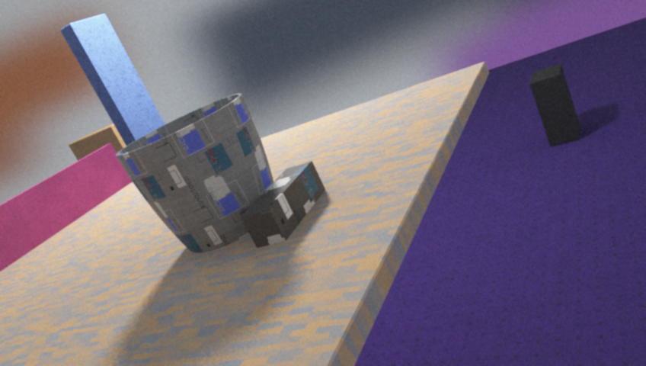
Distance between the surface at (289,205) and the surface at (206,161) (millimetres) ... 133
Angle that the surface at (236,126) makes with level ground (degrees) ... 87
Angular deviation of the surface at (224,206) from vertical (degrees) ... 10
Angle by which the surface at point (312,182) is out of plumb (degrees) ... 0
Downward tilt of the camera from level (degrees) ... 17
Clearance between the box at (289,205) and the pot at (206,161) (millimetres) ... 17
